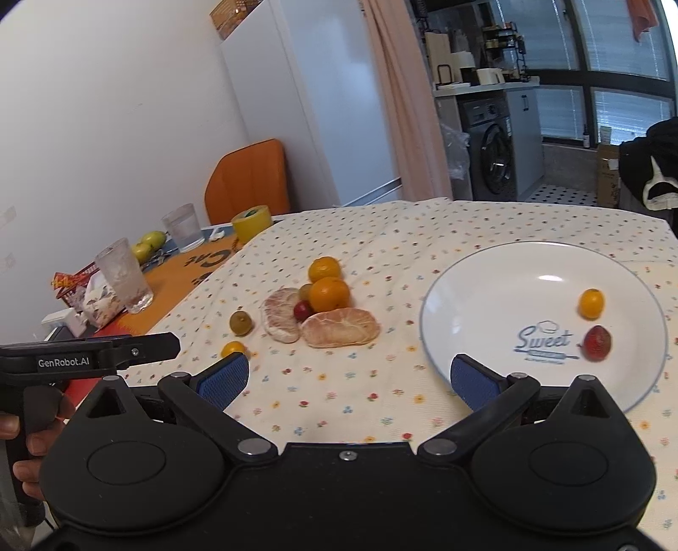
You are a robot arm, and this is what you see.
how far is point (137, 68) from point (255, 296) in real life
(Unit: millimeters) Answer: Around 1294 millimeters, point to point.
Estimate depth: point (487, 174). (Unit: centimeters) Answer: Estimated at 160.3 centimeters.
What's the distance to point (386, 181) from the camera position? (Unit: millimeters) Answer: 1196 millimeters or so.
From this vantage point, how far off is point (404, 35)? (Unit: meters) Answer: Looks like 0.957 meters.
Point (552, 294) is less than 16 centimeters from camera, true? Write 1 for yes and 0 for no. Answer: 0
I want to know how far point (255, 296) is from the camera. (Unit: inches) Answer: The depth is 15.9 inches.
